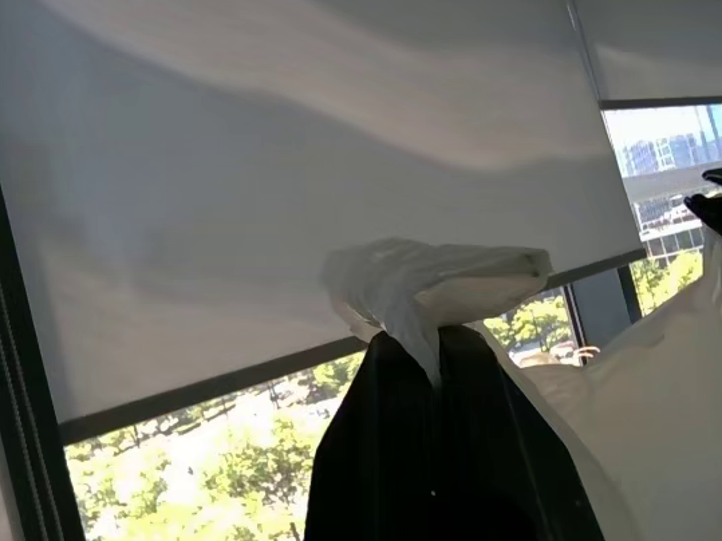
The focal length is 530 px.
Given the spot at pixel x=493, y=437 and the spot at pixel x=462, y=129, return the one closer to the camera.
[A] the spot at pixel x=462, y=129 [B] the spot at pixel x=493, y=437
[B] the spot at pixel x=493, y=437
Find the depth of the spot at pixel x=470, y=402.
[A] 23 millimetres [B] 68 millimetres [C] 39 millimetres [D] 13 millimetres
[B] 68 millimetres
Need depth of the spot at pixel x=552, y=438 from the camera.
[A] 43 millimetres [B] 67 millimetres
[B] 67 millimetres
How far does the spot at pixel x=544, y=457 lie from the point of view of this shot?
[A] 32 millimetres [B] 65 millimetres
[B] 65 millimetres
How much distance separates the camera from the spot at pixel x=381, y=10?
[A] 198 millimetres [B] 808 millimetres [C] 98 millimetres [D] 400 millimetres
[B] 808 millimetres
